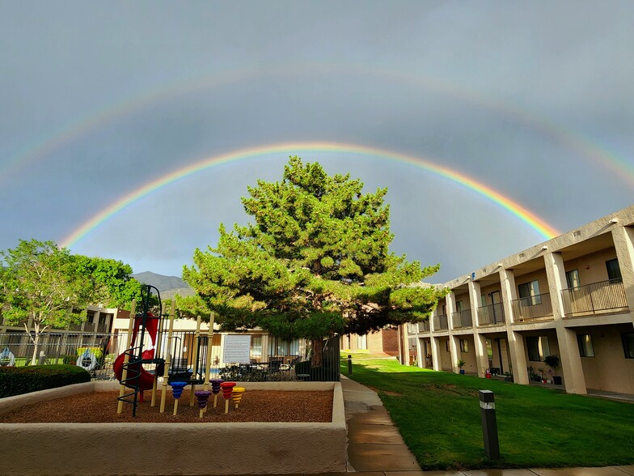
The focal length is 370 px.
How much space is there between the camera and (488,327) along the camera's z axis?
22.3 metres

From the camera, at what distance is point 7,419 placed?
6.60 m

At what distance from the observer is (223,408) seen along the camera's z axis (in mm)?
8383

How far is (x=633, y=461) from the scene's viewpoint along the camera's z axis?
6180 millimetres

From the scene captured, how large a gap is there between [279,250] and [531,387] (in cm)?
1361

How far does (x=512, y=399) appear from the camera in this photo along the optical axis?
13.1m

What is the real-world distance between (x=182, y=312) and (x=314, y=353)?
6.05m

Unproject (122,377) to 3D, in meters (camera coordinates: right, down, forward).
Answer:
(-4.30, 3.08, 8.12)

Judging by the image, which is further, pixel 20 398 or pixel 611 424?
pixel 611 424

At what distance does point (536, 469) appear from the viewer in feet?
18.8

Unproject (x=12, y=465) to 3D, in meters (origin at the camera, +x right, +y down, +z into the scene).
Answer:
(-4.30, 3.20, 5.20)

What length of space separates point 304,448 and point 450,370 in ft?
90.9

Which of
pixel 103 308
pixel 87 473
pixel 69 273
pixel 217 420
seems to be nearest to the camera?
pixel 87 473

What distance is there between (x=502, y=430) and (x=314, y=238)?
1006 centimetres

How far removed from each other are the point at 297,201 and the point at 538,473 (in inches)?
520

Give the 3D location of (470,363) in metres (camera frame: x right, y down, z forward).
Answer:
(11.62, 9.48, 27.89)

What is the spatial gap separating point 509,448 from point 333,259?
434 inches

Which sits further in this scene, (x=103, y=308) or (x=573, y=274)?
(x=103, y=308)

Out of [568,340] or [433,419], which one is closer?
[433,419]

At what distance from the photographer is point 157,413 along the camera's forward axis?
7.59 metres

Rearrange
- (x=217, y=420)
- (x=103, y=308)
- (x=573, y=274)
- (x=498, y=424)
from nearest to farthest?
(x=217, y=420) < (x=498, y=424) < (x=573, y=274) < (x=103, y=308)

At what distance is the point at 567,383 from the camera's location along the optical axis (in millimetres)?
15844

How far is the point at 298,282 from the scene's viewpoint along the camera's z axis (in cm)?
1491
